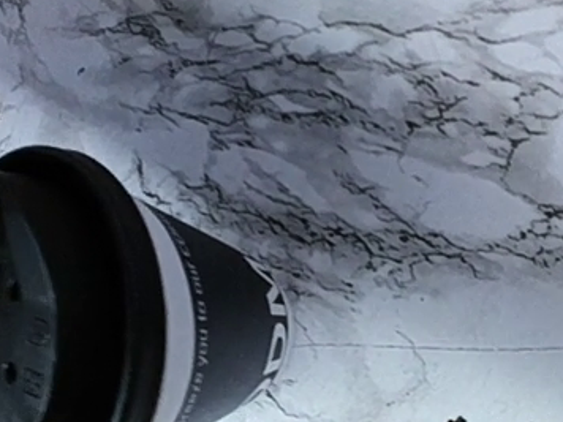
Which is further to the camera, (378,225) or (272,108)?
(272,108)

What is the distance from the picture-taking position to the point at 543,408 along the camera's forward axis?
0.559 ft

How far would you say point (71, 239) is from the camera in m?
0.106

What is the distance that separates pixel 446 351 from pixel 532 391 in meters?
0.035

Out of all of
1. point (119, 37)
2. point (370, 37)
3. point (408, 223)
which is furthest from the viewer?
point (119, 37)

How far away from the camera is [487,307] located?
0.608 feet

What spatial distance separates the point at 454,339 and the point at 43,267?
5.71 inches

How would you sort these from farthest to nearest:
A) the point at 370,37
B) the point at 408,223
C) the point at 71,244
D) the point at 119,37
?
the point at 119,37, the point at 370,37, the point at 408,223, the point at 71,244

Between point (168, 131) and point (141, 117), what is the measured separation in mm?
20

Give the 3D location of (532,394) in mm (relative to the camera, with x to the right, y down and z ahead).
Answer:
(89, 66, 173)

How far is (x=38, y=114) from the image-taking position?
293mm

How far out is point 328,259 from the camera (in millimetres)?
212

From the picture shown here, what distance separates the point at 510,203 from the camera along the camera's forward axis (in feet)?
0.621

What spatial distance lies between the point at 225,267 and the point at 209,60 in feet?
0.436

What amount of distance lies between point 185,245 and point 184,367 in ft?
0.099

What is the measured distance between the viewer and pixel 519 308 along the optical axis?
0.181 m

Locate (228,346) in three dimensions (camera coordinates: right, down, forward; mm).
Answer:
(-14, 36, 142)

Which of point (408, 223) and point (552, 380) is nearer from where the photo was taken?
point (552, 380)

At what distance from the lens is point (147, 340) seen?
0.104 meters

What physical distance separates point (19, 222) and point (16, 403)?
0.124ft

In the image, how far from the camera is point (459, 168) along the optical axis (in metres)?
0.199

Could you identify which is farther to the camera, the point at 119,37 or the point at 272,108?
the point at 119,37

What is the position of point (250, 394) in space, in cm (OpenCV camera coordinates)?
(-1.1, 6.4, 18.3)
